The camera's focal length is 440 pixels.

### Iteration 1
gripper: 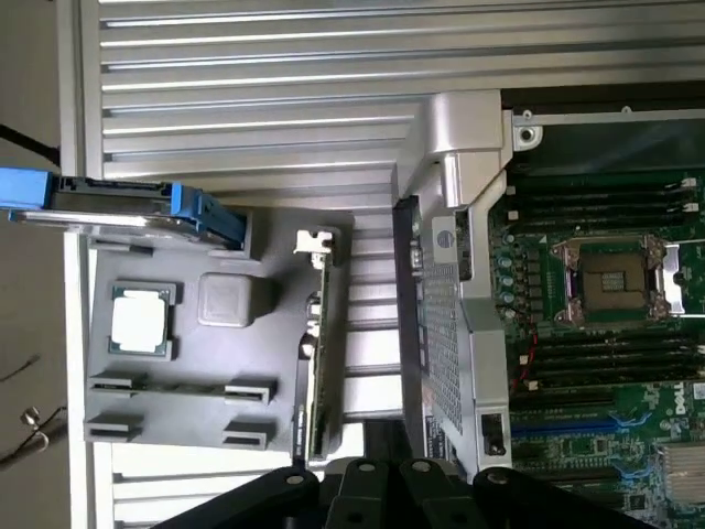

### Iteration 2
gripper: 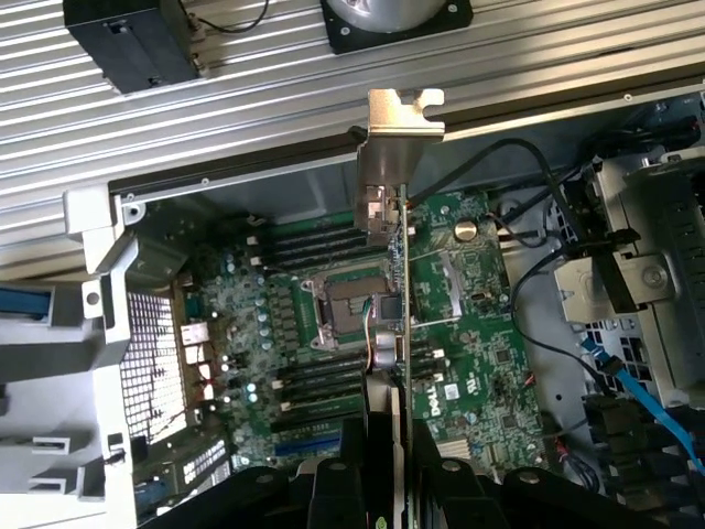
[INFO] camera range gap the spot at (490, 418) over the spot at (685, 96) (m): 0.113
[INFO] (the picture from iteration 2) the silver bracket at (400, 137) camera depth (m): 0.116
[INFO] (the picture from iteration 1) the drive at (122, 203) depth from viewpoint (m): 0.225

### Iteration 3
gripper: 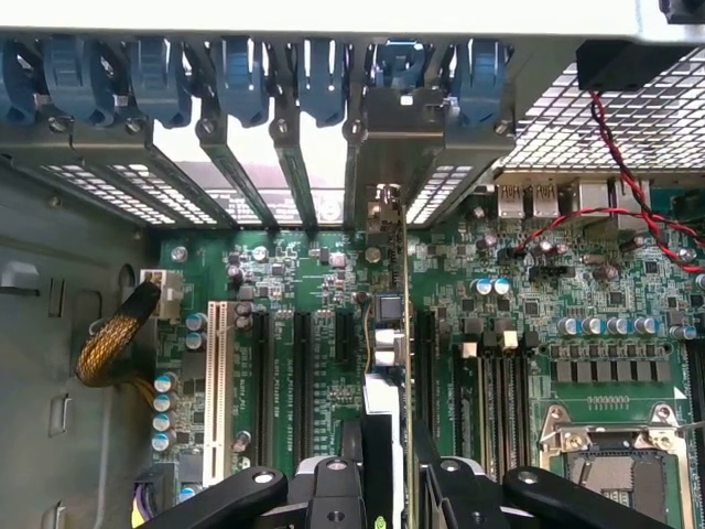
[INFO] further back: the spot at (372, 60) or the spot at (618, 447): spot at (618, 447)
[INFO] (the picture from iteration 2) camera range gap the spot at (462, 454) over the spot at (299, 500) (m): 0.289

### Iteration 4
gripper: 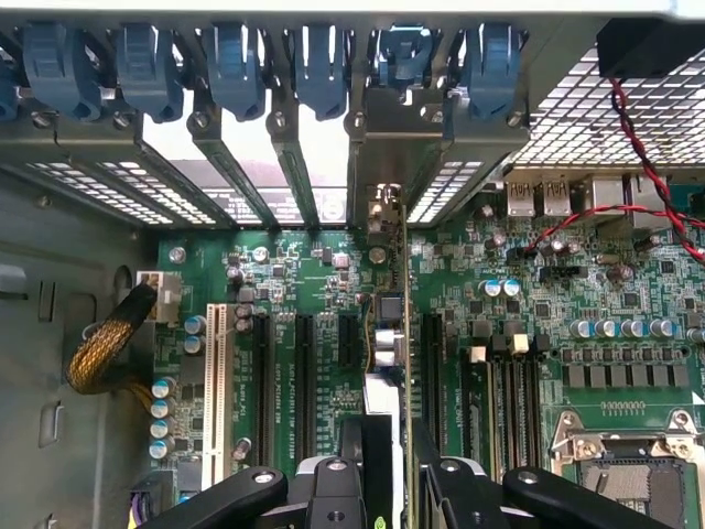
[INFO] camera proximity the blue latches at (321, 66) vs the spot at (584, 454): blue latches at (321, 66)
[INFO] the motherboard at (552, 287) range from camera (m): 0.219
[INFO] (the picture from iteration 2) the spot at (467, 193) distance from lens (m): 0.419
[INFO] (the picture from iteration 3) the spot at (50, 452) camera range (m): 0.151
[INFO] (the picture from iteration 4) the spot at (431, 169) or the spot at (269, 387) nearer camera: spot at (431, 169)
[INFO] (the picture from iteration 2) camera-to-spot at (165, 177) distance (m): 0.277
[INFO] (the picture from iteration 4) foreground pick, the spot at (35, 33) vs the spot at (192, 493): spot at (35, 33)
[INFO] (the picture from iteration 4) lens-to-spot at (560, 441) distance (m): 0.208
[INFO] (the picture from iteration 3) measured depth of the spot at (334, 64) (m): 0.106
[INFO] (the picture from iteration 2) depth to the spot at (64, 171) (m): 0.467
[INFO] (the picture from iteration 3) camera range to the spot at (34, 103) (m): 0.113
